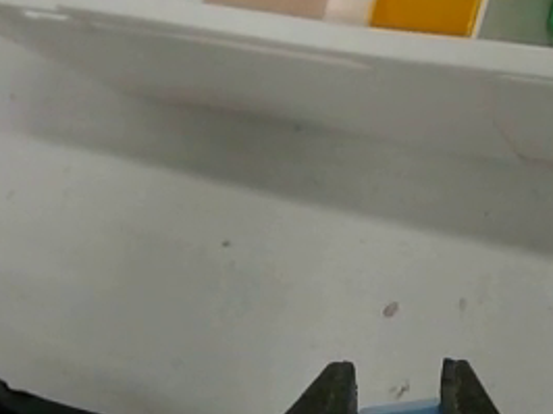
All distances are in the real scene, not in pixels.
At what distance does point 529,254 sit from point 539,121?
6.0 cm

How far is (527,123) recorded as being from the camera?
0.685 feet

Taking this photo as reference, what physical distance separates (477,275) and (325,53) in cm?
9.6

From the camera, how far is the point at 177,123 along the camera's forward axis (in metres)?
0.333

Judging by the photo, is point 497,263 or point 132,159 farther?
point 132,159

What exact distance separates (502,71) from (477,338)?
10.7cm

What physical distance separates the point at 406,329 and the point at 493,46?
11.8 cm

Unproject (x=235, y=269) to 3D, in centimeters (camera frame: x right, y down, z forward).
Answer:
(-1.4, 2.3, 30.1)

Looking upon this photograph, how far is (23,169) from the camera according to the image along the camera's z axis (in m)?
0.366

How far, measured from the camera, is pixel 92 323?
32.7 cm

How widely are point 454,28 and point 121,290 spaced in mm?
167

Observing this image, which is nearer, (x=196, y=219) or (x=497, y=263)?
(x=497, y=263)

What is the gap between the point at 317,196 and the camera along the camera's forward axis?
29.3 cm

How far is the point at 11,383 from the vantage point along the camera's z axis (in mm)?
338

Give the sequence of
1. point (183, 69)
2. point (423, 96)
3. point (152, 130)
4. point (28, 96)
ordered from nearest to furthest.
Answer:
point (423, 96) → point (183, 69) → point (152, 130) → point (28, 96)

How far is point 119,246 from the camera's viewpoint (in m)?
0.330

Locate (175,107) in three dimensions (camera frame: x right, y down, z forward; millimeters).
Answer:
(-38, -38, 336)

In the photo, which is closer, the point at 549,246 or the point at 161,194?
the point at 549,246

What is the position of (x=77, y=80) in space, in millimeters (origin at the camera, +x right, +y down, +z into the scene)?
(-80, -52, 365)

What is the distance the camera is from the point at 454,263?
0.261 meters

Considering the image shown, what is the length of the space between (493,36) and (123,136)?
0.177 metres

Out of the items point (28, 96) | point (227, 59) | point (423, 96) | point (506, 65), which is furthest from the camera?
point (28, 96)

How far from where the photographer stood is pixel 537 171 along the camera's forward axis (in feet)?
0.836
